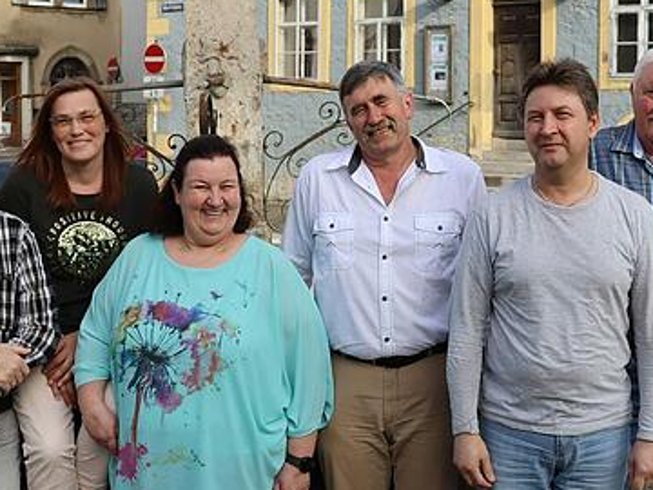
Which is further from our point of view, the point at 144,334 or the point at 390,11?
the point at 390,11

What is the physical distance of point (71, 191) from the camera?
3907 mm

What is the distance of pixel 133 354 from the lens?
3493mm

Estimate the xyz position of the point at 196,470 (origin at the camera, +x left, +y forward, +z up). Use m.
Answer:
(0.33, 3.46, -0.57)

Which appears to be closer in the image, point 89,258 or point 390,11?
point 89,258

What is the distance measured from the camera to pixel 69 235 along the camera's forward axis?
3.84 meters

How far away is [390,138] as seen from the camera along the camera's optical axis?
148 inches

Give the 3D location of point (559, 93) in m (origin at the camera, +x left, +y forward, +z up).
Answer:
(-0.58, 3.39, 0.38)

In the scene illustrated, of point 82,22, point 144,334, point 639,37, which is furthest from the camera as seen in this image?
point 82,22

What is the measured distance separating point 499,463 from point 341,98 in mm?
1111

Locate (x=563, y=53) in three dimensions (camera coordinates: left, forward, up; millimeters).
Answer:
(-3340, 19268, 2700)

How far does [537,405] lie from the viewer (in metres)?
3.50

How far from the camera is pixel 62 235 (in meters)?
3.84

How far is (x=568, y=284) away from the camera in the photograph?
343cm

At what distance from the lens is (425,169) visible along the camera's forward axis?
3831 mm

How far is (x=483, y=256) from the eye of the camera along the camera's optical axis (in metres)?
3.51

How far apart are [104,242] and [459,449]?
1.15 meters

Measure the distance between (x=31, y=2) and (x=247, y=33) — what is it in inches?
1030

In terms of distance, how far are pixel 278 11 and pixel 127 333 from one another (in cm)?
1918

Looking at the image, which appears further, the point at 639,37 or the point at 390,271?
the point at 639,37

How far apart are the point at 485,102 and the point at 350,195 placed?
16.5m

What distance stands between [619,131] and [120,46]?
97.0 ft

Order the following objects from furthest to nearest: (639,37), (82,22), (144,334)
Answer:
1. (82,22)
2. (639,37)
3. (144,334)
